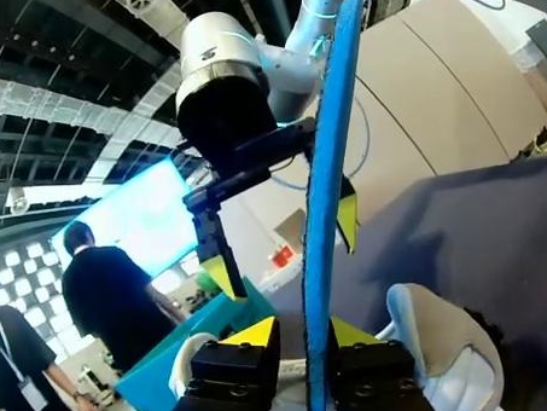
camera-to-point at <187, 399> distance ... 0.06 meters
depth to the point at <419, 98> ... 1.82 meters
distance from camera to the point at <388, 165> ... 1.97 meters
